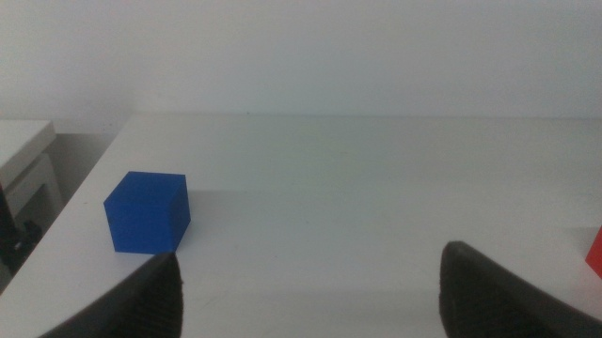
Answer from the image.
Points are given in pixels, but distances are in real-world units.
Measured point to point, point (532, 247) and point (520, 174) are 14.1 centimetres apart.
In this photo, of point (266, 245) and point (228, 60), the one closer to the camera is point (266, 245).
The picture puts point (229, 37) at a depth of 58.0 centimetres.
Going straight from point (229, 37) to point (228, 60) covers 3.2 centimetres.
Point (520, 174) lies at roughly 49.6 centimetres from the camera.
